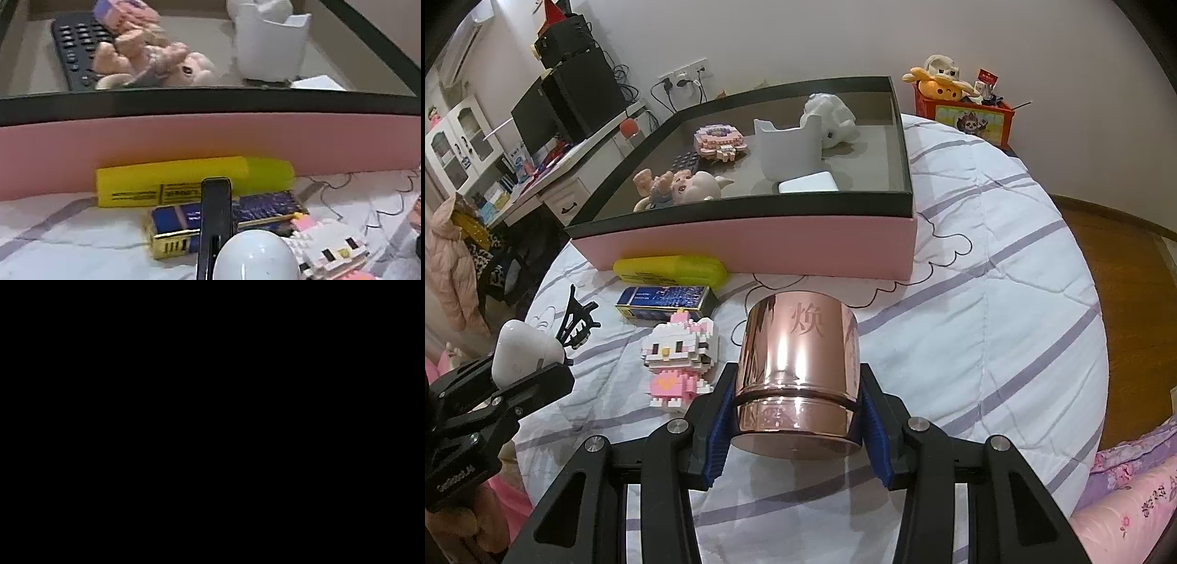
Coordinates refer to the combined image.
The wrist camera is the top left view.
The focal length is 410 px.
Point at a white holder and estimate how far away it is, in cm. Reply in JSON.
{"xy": [269, 37], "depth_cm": 26.9}
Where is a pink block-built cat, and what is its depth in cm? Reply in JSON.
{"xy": [336, 263], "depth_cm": 17.3}
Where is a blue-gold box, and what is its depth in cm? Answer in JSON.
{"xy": [183, 223], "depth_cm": 18.4}
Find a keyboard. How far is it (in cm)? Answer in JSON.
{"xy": [80, 47], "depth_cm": 25.6}
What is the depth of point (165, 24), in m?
0.340
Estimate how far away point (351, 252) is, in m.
0.179
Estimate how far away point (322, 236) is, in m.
0.180
